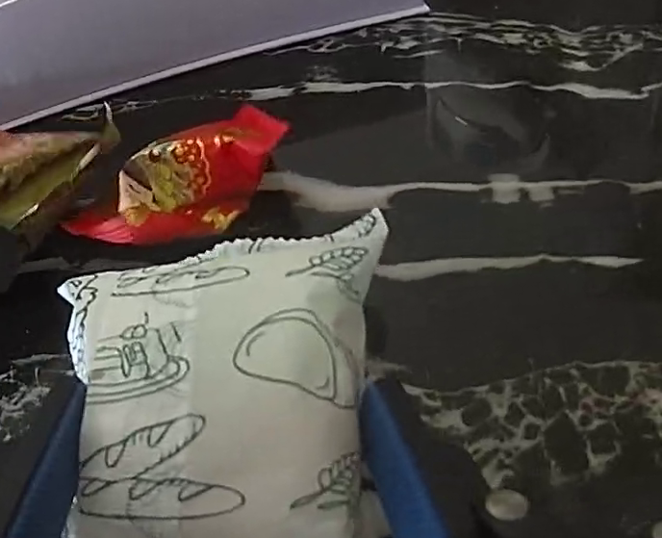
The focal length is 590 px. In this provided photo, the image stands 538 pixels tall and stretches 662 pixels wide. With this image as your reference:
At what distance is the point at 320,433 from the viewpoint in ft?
0.337

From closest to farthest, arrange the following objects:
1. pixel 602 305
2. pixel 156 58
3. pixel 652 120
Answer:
pixel 602 305 → pixel 652 120 → pixel 156 58

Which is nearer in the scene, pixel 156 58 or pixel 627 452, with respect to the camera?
pixel 627 452

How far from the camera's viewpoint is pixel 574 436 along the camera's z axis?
142 mm

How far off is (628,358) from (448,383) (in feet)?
0.176

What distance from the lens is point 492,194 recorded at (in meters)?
0.188

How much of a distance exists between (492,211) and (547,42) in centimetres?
10.0

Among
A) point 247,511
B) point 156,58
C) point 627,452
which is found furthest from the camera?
point 156,58

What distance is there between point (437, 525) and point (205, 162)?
0.127 m

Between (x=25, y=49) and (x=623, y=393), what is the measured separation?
9.74 inches

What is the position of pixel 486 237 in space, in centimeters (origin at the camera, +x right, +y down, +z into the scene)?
(4.8, -0.9, 17.9)

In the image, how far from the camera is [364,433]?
11.3 cm

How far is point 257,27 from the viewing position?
0.234m

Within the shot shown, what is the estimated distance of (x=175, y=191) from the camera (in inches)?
6.85

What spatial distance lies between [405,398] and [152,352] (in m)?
0.050

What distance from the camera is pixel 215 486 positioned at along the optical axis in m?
0.097

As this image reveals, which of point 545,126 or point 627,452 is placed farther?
point 545,126

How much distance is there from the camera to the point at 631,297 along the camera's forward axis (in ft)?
0.531

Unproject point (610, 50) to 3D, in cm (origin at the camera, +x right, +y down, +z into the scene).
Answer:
(12.5, -9.1, 22.5)

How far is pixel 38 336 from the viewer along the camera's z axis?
0.173 m

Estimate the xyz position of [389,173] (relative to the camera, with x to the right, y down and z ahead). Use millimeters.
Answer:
(20, -32, 197)

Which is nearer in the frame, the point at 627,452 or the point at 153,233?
the point at 627,452

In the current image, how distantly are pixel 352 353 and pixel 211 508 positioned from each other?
40 millimetres
